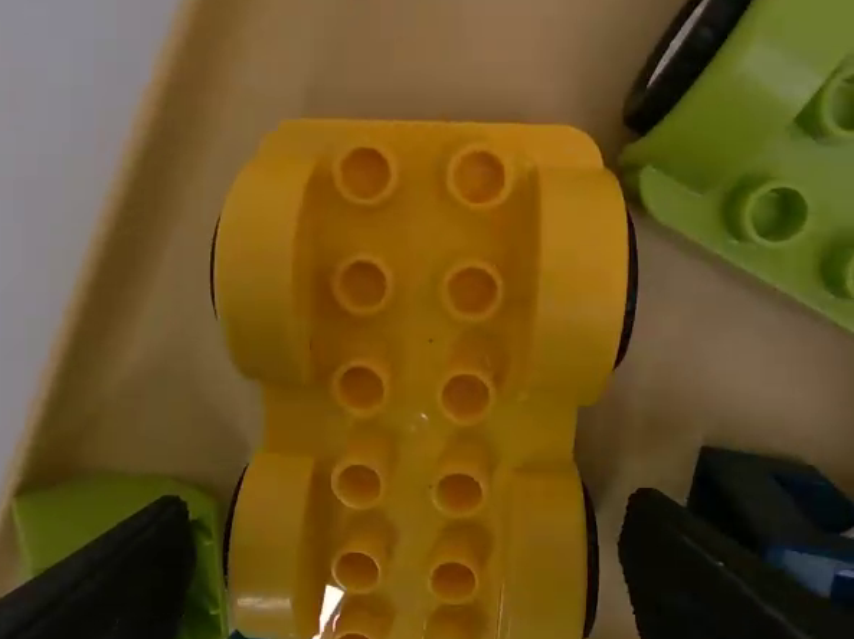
> For alignment with the small green block seen at (68, 515), what lateral step should the arm take? Give it in inches. A rough figure will do. Number only. Count right as positive.
-3
